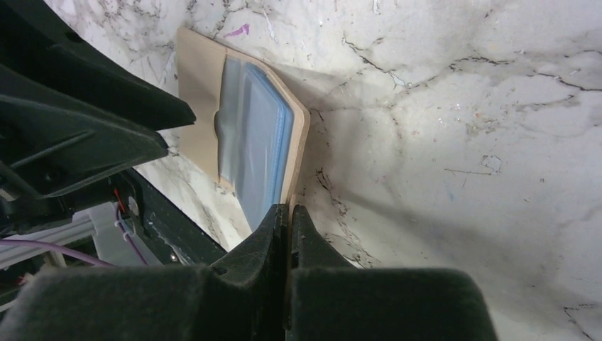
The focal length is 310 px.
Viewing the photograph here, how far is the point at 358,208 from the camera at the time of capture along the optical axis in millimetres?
163

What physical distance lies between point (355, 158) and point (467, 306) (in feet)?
0.417

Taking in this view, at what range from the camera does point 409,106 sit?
0.422ft

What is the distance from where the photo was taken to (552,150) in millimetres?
100

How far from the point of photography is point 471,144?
0.383 ft

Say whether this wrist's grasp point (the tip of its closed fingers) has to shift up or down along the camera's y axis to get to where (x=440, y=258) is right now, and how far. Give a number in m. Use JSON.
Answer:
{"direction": "down", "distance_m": 0.021}

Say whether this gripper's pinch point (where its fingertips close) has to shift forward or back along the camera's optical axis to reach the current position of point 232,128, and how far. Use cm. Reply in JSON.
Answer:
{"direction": "forward", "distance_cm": 5.8}

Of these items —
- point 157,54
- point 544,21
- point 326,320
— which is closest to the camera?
point 326,320

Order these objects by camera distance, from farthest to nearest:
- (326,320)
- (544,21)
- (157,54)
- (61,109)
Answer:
1. (157,54)
2. (61,109)
3. (544,21)
4. (326,320)

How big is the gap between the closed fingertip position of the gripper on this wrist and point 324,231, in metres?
0.046

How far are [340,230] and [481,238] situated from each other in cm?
7.4

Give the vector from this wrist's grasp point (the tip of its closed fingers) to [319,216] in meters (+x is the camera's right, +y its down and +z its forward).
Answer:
(0.015, 0.008, 0.038)

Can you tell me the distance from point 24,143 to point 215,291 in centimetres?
18.6

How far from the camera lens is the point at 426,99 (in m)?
0.123

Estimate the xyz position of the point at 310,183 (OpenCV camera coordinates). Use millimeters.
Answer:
(5, 7, 183)

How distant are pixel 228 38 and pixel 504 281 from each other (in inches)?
7.69

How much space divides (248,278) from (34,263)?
8.188 ft

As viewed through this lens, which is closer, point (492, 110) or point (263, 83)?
point (492, 110)

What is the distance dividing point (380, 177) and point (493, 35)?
0.072m

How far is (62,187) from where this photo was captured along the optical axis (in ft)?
0.555

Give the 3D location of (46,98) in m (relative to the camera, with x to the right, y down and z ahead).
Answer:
(-0.120, -0.035, 0.143)

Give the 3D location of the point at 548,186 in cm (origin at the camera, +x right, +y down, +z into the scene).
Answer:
(8.4, 0.5, 10.4)

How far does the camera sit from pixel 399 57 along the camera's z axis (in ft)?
0.412

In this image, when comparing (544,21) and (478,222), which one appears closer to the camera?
(544,21)

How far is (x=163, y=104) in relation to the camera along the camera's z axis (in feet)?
0.578

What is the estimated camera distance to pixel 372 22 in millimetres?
129
